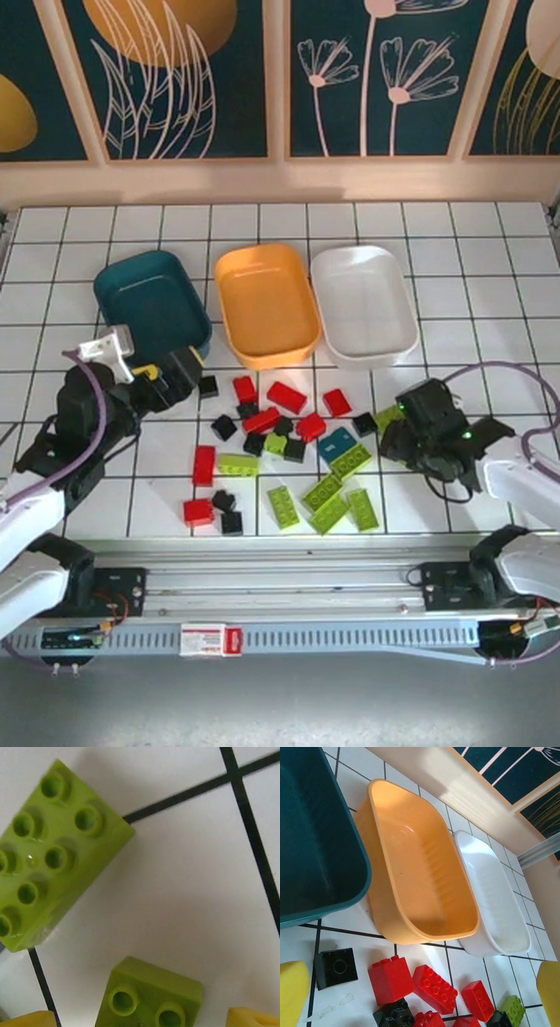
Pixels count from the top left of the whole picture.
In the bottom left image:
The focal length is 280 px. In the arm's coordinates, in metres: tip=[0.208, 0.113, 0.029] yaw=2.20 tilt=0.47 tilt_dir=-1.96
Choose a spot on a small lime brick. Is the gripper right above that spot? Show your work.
Small lime brick: at (147, 1017)
Where the gripper would land: (140, 1023)
Offset right in the picture ≈ 0.003 m
Offset up in the picture ≈ 0.002 m
Picture right, in the arm's axes = (cos(yaw), sin(yaw)) = (cos(2.20), sin(2.20)) = (-0.589, 0.808)
Picture up, in the arm's axes = (-sin(yaw), cos(yaw)) = (-0.808, -0.589)
Move = offset right × picture right + offset up × picture up = 0.003 × (-0.589, 0.808) + 0.002 × (-0.808, -0.589) = (-0.003, 0.001) m
Target = tip + move = (0.208, 0.113) + (-0.003, 0.001) = (0.205, 0.114) m
Distance to move = √((-0.003)² + 0.001²) = 0.003 m
Lined up (within 0.02 m)? 0.003 < 0.02, so yes
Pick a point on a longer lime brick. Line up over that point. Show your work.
Longer lime brick: at (41, 854)
Where the gripper would land: (140, 1023)
Offset right in the picture ≈ -0.033 m
Offset up in the picture ≈ 0.058 m
Picture right, in the arm's axes = (cos(yaw), sin(yaw)) = (cos(2.20), sin(2.20)) = (-0.589, 0.808)
Picture up, in the arm's axes = (-sin(yaw), cos(yaw)) = (-0.808, -0.589)
Move = offset right × picture right + offset up × picture up = -0.033 × (-0.589, 0.808) + 0.058 × (-0.808, -0.589) = (-0.027, -0.061) m
Target = tip + move = (0.208, 0.113) + (-0.027, -0.061) = (0.181, 0.052) m
Distance to move = √((-0.027)² + (-0.061)²) = 0.067 m
Lined up to begin with (within 0.02 m)? 0.067 ≥ 0.02, so no
